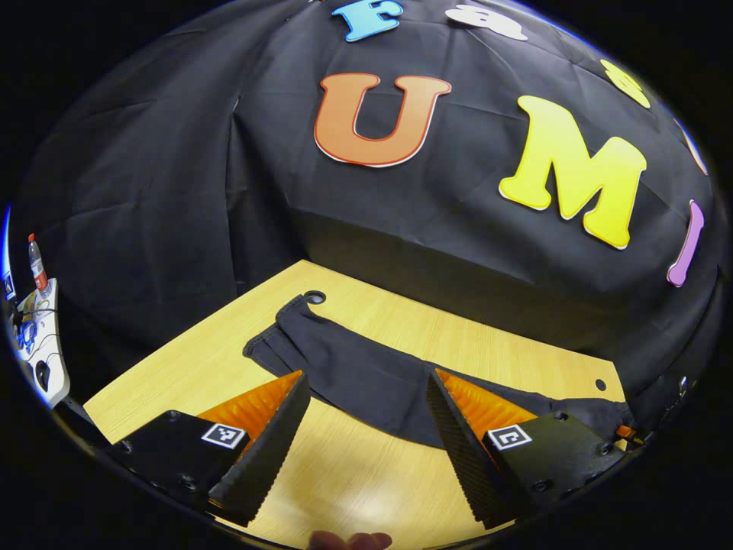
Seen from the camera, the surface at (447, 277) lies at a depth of 55.0 centimeters.
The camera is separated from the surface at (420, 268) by 56.7 centimeters.
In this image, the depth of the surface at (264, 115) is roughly 51.3 centimeters.
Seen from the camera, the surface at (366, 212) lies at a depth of 55.0 centimeters.
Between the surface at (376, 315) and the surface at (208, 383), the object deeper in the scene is the surface at (376, 315).
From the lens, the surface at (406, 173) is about 48.1 centimeters away.
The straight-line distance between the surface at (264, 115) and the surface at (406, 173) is 46.7 centimeters.
